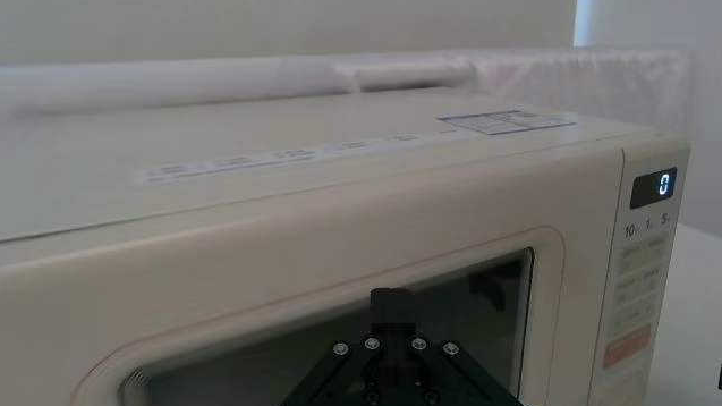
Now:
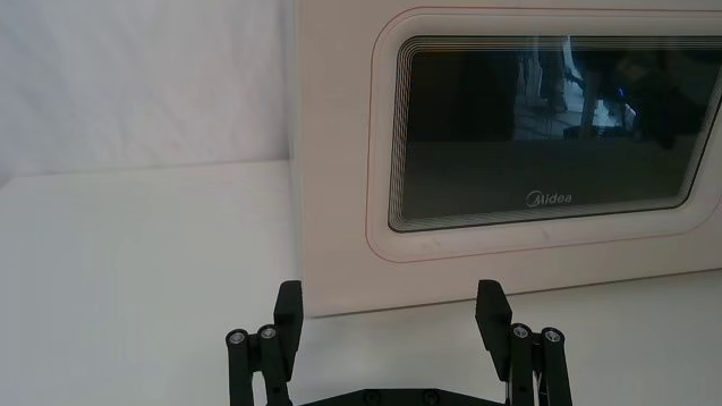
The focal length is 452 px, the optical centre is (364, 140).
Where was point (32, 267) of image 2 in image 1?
out of view
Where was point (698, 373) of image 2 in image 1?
out of view
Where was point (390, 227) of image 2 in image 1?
out of view
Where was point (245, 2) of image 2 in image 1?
out of view
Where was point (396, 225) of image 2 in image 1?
out of view
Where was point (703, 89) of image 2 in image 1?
[509, 302]
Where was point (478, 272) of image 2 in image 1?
out of view
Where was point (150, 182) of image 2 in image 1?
out of view
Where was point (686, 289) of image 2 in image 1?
out of view
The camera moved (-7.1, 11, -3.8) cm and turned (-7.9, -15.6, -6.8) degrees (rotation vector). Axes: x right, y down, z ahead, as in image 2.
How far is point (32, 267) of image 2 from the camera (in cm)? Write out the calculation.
Same point in image 1: out of view, so can't triangulate
Depth by eye ≈ 35.5 cm
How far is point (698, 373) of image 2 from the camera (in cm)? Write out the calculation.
Same point in image 1: out of view, so can't triangulate
Depth by eye ≈ 27.8 cm
